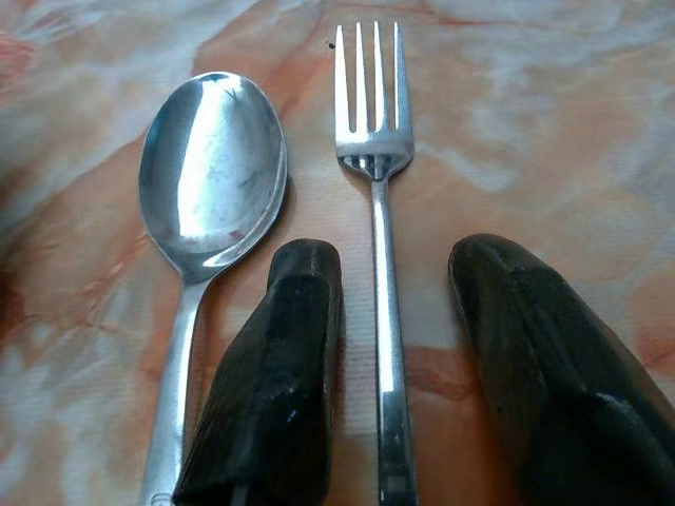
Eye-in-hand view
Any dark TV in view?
No.

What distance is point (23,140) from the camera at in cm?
Approx. 14.3 centimetres.

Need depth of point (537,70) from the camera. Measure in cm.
Approx. 14.1 centimetres.

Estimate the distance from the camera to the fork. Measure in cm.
Approx. 11.4 centimetres.

